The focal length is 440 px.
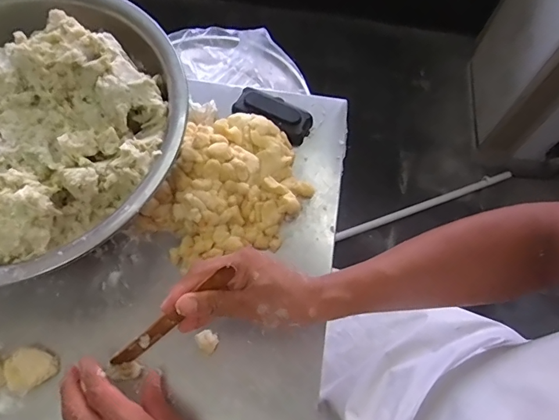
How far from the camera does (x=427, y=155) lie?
176.6 centimetres

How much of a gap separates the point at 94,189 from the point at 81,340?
0.183 metres

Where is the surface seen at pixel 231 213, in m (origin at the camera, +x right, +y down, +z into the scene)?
(-0.058, 0.004, 0.525)

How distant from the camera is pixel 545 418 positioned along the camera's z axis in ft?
1.000

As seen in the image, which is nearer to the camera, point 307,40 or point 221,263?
point 221,263

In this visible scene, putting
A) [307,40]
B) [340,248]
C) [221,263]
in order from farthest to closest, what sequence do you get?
[307,40], [340,248], [221,263]

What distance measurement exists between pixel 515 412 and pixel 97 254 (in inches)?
18.24

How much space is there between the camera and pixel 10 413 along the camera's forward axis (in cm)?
46.9

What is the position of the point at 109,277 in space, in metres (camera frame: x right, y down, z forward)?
(-0.206, 0.082, 0.532)

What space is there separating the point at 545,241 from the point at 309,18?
1843 mm

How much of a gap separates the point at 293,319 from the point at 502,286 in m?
0.212

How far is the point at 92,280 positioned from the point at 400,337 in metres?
0.410

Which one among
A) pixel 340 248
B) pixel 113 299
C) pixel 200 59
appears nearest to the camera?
pixel 113 299

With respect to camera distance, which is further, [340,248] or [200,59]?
[340,248]

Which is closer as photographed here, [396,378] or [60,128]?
[60,128]

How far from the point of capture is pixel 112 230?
1.432 ft

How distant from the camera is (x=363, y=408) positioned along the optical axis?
0.548 meters

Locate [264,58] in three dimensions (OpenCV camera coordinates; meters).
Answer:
(-0.038, -0.387, 1.120)

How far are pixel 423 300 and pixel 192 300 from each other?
23.2 centimetres

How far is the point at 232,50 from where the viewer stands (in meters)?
1.143

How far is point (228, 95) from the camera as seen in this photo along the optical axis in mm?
646

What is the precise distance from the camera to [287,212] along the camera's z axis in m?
0.549

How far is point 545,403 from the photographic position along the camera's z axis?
1.034 feet
